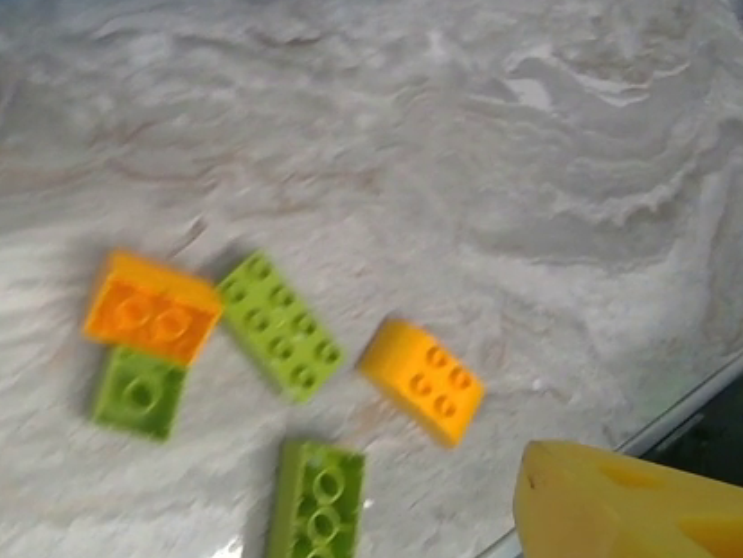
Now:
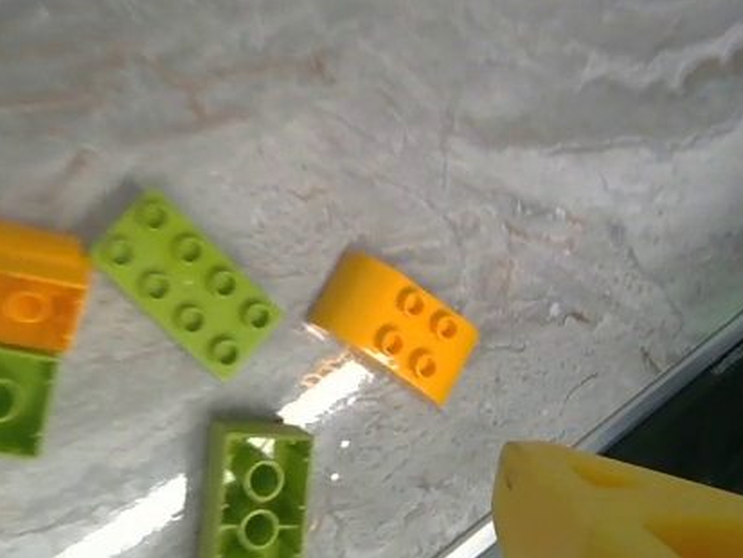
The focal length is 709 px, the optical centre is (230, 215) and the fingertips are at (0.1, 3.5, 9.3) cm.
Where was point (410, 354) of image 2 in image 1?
[436, 399]
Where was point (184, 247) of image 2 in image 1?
[279, 295]
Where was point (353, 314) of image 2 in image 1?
[394, 363]
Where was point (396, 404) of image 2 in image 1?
[420, 445]
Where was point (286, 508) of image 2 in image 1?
[344, 511]
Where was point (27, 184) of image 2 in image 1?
[160, 240]
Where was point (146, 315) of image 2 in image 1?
[242, 350]
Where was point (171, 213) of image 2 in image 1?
[271, 269]
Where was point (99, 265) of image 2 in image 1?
[221, 301]
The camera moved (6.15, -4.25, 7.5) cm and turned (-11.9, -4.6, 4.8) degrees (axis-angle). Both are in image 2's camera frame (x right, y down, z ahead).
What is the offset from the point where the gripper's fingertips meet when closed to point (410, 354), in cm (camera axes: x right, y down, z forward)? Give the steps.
In image 1: (436, 399)
Lens distortion: small
Corrected for the turn = (436, 399) rotated by (11.9, 4.6, -4.8) degrees = (501, 231)
Disparity in y = 231 - 354 = -123 px
Pixels from centre = 231 - 215 = 16 px
Depth = (focal length · move down - pixels from centre · move ahead) / disparity = (709 · (-4.25) - 16 · 7.5) / (-123) = (-3013.25 - 120) / (-123) = -3133.25 / (-123) = 25.5 cm
Right of the camera = (x - centre x) · depth / focal length = (410 - 230) · 25.5 / 709 = 6.5 cm
Down from the camera = (y - centre y) · depth / focal length = (354 - 215) · 25.5 / 709 = 5.0 cm
Offset = (right, down, depth) - fingertips = (6.5, 5.0, 25.5) - (0.1, 3.5, 9.3) = (6.4, 1.5, 16.2) cm
Between the fingers? no
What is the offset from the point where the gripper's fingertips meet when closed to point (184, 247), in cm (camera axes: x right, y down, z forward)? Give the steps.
In image 1: (279, 295)
Lens distortion: small
Corrected for the turn = (279, 295) rotated by (11.9, 4.6, -4.8) degrees = (337, 141)
Disparity in x = 337 - 184 = 153 px
Pixels from centre = 337 - 230 = 107 px
Depth = (focal length · move right - pixels from centre · move ahead) / disparity = (709 · 6.15 - 107 · 7.5) / 153 = (4360.35 - 802.5) / 153 = 3557.85 / 153 = 23.3 cm
Right of the camera = (x - centre x) · depth / focal length = (184 - 230) · 23.3 / 709 = -1.5 cm
Down from the camera = (y - centre y) · depth / focal length = (247 - 215) · 23.3 / 709 = 1.1 cm
Offset = (right, down, depth) - fingertips = (-1.5, 1.1, 23.3) - (0.1, 3.5, 9.3) = (-1.6, -2.4, 14.0) cm
Between the fingers? no
